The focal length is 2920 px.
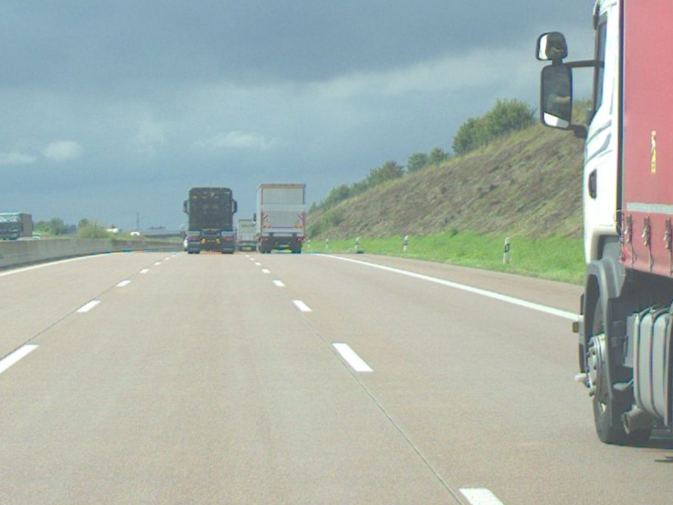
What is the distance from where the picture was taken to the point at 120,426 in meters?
20.3

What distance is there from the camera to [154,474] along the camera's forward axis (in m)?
16.8

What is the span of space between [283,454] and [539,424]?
3.08 m

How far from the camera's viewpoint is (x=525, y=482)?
1651cm

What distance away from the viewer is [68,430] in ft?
65.6

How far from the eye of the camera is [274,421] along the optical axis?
68.7ft

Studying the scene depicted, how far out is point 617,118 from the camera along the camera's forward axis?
19.1m

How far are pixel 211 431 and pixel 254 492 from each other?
4341 mm

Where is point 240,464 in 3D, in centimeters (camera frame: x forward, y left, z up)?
(1744, 58, -126)

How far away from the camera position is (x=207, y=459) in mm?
17784

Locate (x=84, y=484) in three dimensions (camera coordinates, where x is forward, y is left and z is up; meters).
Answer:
(16.04, 1.39, -1.27)

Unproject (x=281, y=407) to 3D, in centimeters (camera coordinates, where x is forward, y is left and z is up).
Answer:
(2253, 42, -118)

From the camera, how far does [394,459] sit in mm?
17893

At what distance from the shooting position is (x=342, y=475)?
16.7m

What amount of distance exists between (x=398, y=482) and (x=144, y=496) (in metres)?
1.67

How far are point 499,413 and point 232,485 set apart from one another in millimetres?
5813
